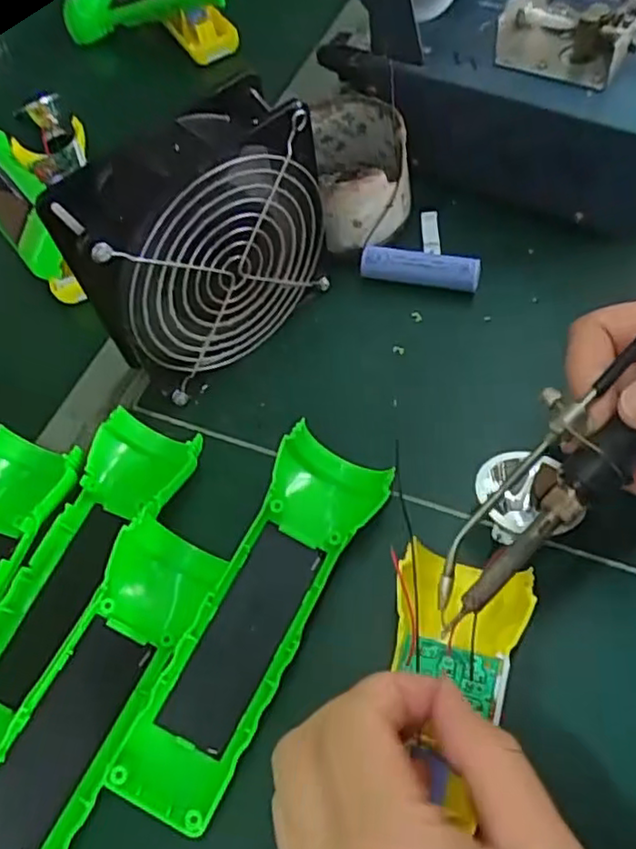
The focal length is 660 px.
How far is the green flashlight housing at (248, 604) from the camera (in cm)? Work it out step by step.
Edge pixels: (340, 457), (146, 813)
Physical span ≈ 16.8 cm
Apparent span = sqrt((340 - 146)^2 + (813 - 457)^2) = 405 px
Distance from the camera = focal length * physical span / apparent span = 660 * 16.8 / 405 = 27.4 cm
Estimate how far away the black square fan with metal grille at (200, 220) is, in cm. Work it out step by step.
Edge pixels: (63, 260), (309, 113)
Physical span ≈ 14.1 cm
Apparent span = sqrt((309 - 63)^2 + (260 - 113)^2) = 287 px
Distance from the camera = focal length * physical span / apparent span = 660 * 14.1 / 287 = 32.4 cm
